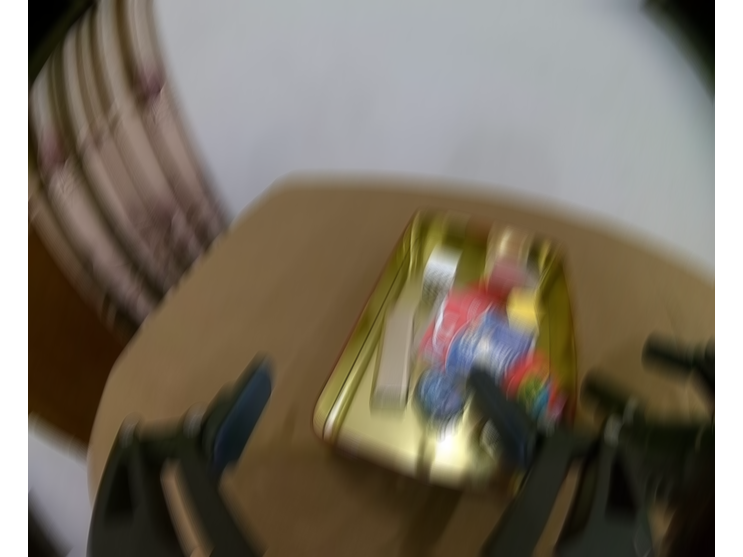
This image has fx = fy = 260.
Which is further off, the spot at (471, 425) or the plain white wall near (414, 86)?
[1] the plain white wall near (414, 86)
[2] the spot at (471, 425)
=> [1] the plain white wall near (414, 86)
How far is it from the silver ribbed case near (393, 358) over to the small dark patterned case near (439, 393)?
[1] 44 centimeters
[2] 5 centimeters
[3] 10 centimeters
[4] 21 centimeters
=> [2] 5 centimeters
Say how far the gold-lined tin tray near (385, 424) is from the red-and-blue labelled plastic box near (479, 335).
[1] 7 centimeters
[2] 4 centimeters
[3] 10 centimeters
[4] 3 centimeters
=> [3] 10 centimeters
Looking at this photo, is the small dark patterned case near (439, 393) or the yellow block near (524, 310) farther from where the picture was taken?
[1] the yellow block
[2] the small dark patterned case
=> [1] the yellow block
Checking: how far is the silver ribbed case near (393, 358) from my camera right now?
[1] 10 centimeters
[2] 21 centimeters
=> [2] 21 centimeters
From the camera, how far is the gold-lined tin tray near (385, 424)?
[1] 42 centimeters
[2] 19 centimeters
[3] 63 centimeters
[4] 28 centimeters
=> [2] 19 centimeters
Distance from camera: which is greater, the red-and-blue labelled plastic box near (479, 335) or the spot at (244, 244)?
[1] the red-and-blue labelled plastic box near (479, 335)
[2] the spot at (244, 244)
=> [2] the spot at (244, 244)
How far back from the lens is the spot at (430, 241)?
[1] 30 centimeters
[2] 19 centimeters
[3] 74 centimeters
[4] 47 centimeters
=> [1] 30 centimeters
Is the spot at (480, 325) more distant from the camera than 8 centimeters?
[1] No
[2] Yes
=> [2] Yes
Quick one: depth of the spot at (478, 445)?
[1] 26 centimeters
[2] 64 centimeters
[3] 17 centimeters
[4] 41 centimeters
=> [3] 17 centimeters
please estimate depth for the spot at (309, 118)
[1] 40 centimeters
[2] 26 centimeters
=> [1] 40 centimeters
